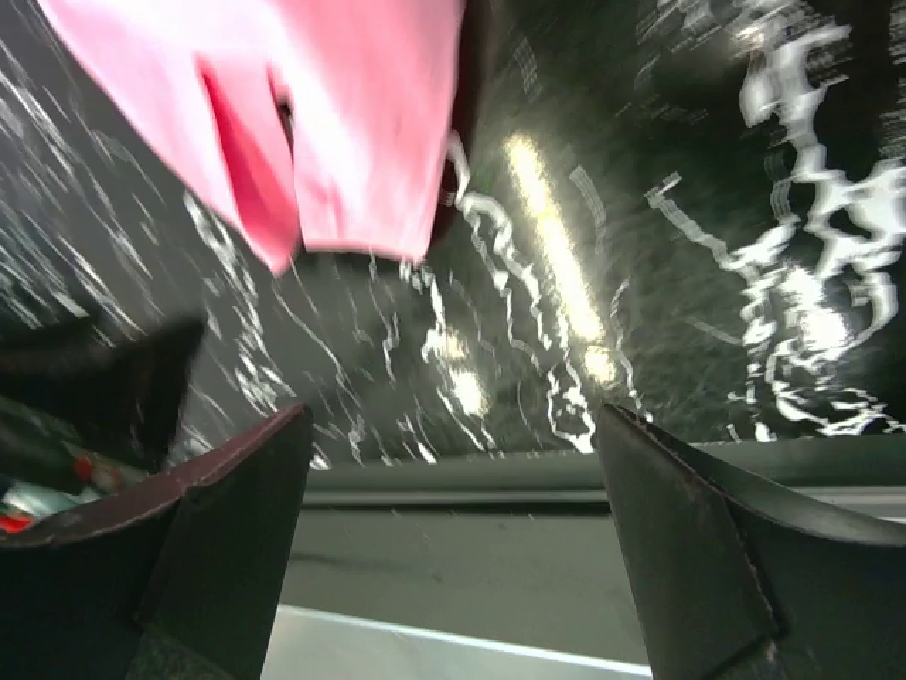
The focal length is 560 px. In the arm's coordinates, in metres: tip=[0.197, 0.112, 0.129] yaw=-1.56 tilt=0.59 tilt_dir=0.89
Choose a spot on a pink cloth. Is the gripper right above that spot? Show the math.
Pink cloth: pixel (196, 71)
Spot straight below the gripper: (580, 269)
Offset right in the image ≈ -0.193 m
Offset up in the image ≈ 0.078 m
Image right, in the arm's axes = (cos(yaw), sin(yaw)) = (cos(-1.56), sin(-1.56)) = (0.011, -1.000)
Image up, in the arm's axes = (-sin(yaw), cos(yaw)) = (1.000, 0.011)
Move = offset right × image right + offset up × image up = -0.193 × (0.011, -1.000) + 0.078 × (1.000, 0.011) = (0.076, 0.194) m
Goal = tip + move = (0.197, 0.112) + (0.076, 0.194) = (0.273, 0.306) m
Distance to move = √(0.076² + 0.194²) = 0.208 m
Lined up (within 0.02 m)? 0.208 ≥ 0.02, so no
